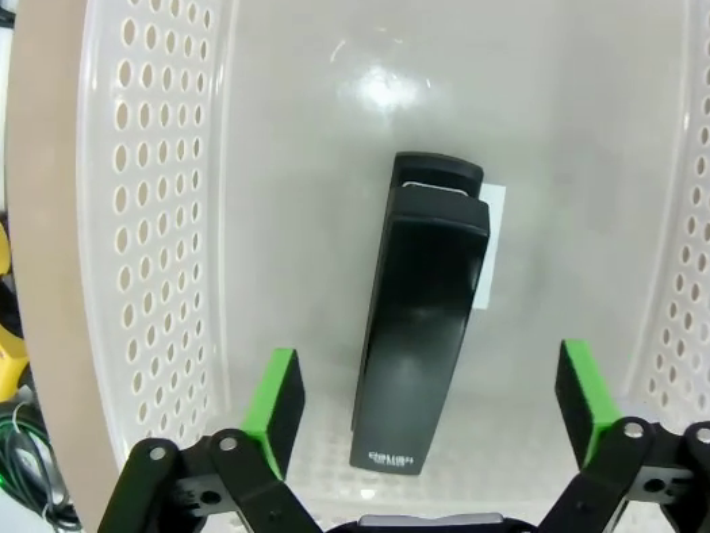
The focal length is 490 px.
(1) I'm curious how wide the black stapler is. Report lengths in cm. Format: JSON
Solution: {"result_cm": 2.9}
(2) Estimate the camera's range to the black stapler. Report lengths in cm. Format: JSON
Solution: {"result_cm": 14.8}
